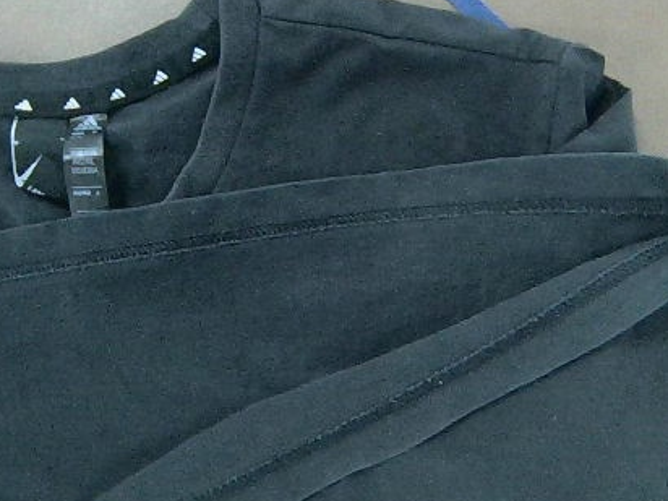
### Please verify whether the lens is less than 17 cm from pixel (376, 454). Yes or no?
no

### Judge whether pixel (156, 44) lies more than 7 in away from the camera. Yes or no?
yes

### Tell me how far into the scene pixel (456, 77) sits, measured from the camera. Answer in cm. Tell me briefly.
The range from the camera to pixel (456, 77) is 30.8 cm.

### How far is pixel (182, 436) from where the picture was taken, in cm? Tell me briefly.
From where the picture was taken, pixel (182, 436) is about 30.2 cm away.

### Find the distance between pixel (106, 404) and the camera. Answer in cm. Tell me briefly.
The distance between the lens and pixel (106, 404) is 30.5 cm.

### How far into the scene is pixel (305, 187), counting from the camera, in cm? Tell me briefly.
In camera coordinates, pixel (305, 187) has a depth of 30.1 cm.

